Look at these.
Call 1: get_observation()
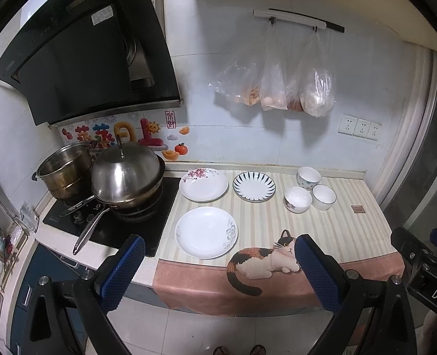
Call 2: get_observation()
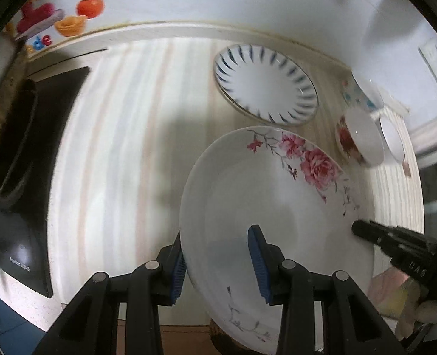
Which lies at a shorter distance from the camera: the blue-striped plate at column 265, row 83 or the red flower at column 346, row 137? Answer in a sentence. The closer one is the red flower.
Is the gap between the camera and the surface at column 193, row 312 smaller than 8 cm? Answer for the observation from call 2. no
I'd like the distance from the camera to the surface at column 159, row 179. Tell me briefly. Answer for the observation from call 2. Roughly 21.9 cm.
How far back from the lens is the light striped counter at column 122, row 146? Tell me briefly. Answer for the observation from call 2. Looks like 22.1 cm.
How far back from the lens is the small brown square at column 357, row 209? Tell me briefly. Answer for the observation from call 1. Depth: 64.7 cm.
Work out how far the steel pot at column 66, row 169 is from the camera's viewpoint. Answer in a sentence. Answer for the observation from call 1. Its depth is about 55.5 cm.
